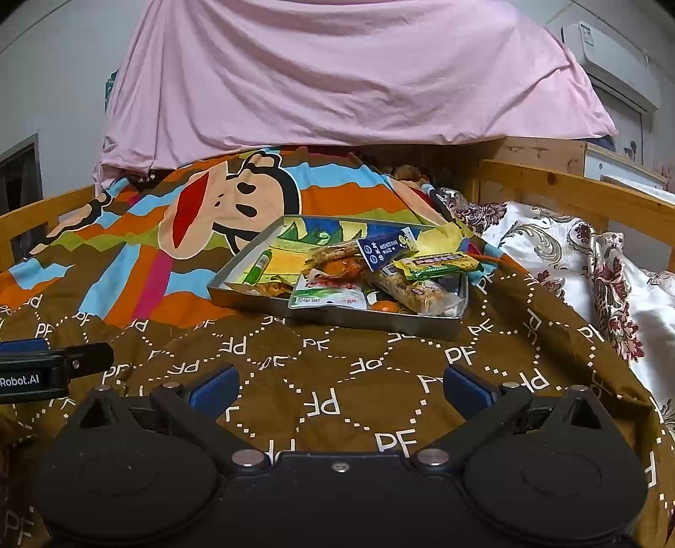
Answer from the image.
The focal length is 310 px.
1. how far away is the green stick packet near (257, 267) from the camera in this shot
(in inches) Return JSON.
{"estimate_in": 19.2}
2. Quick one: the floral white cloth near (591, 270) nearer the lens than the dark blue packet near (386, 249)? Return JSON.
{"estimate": true}
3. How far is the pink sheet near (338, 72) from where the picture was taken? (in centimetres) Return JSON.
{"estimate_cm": 65.1}
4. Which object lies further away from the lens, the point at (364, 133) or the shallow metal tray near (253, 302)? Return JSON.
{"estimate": "point at (364, 133)"}
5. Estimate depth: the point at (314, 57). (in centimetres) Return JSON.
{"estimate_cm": 65.8}
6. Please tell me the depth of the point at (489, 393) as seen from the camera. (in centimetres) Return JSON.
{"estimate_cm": 9.1}
